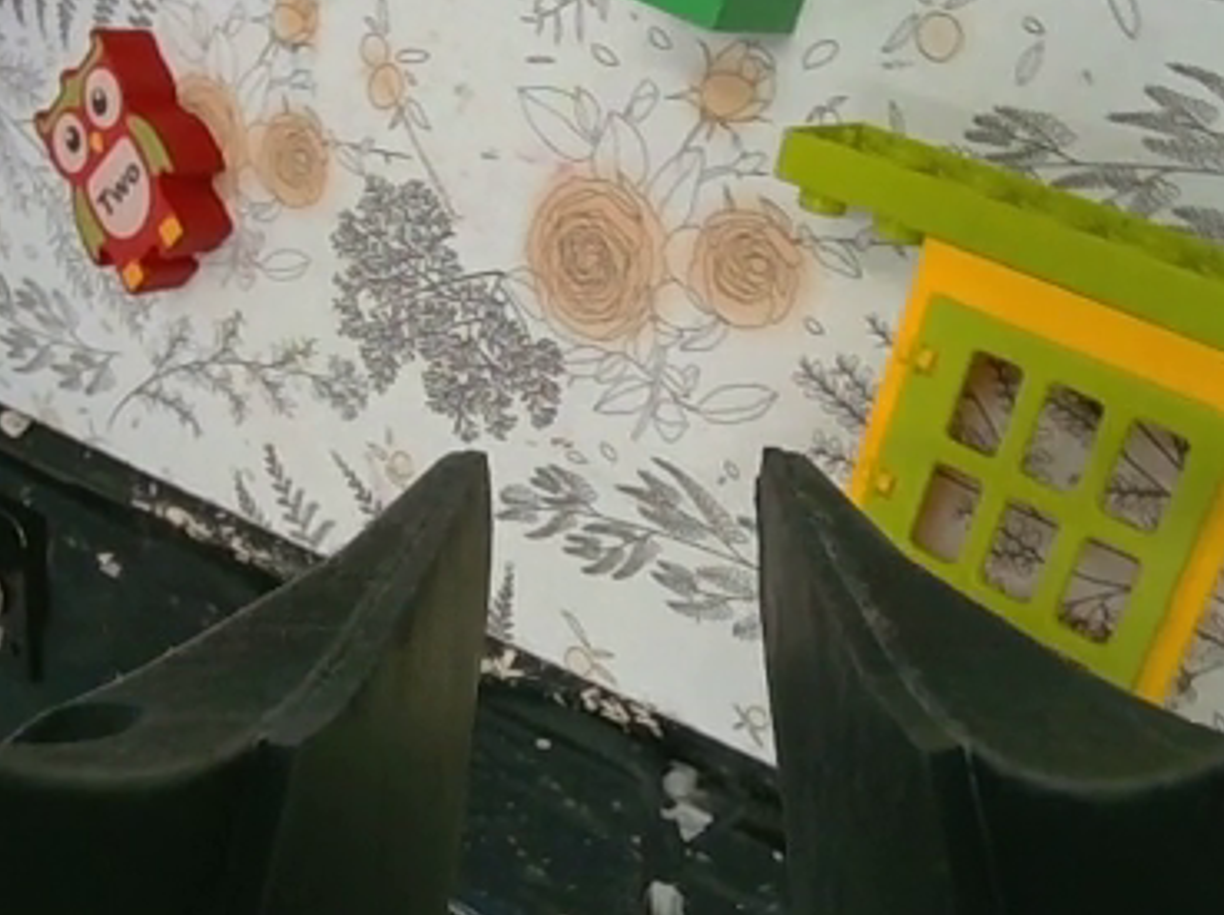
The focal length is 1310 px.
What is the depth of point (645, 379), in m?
0.30
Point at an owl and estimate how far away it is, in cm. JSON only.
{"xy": [137, 157], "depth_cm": 37.5}
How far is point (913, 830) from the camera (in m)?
0.07
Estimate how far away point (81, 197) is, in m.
0.39
